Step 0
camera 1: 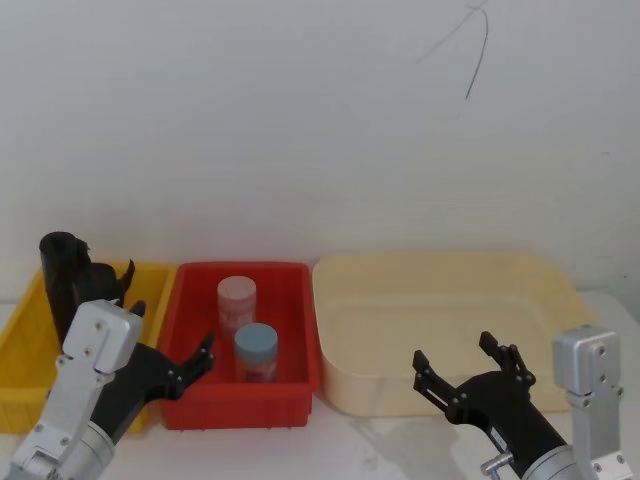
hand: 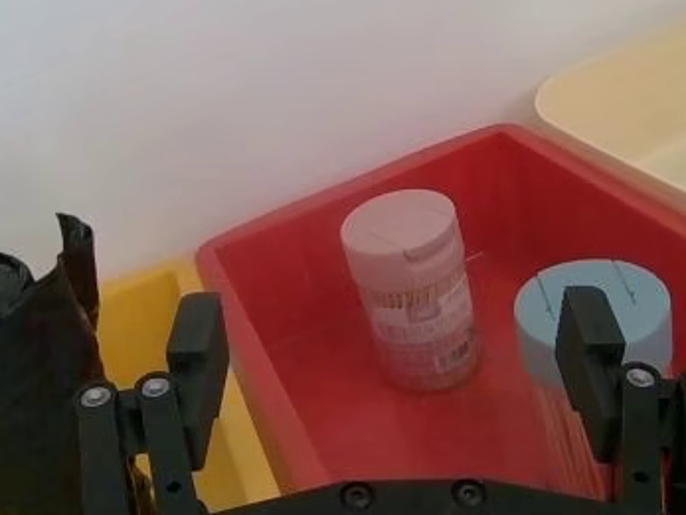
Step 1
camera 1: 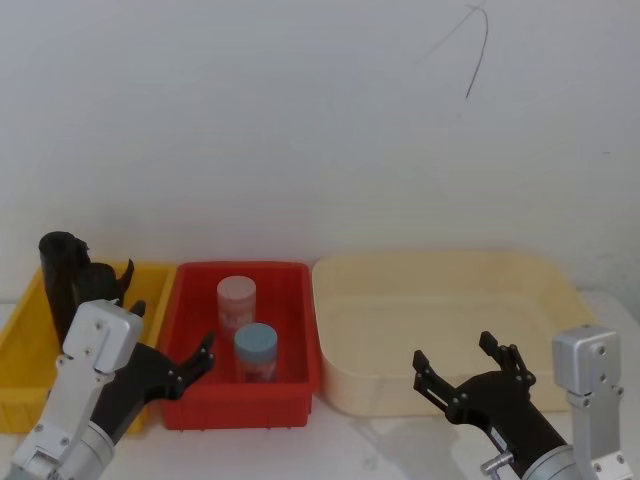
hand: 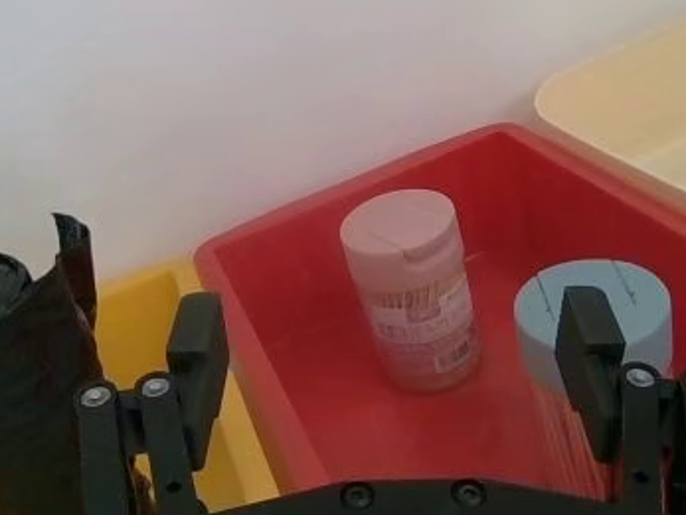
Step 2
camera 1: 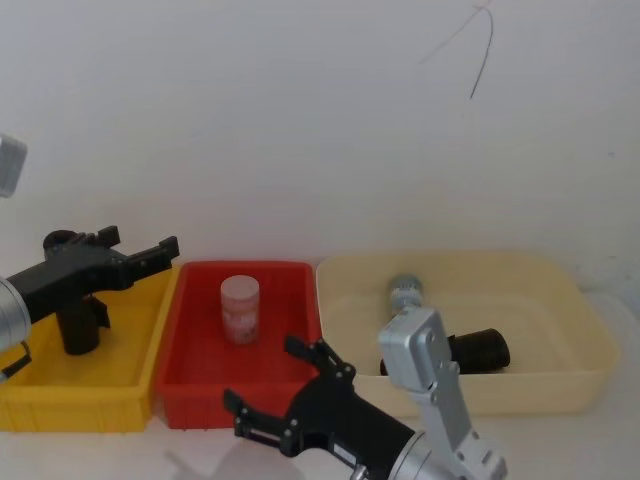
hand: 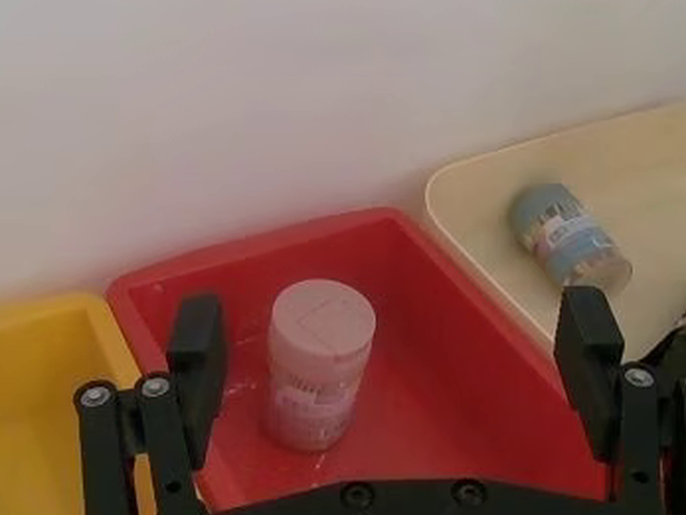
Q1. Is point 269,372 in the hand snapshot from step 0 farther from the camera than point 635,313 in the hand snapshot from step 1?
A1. Yep.

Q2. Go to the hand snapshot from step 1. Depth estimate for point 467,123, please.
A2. 17.8 inches.

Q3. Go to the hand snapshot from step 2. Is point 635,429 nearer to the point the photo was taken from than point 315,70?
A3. Yep.

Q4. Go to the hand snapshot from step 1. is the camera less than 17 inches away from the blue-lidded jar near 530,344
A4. Yep.

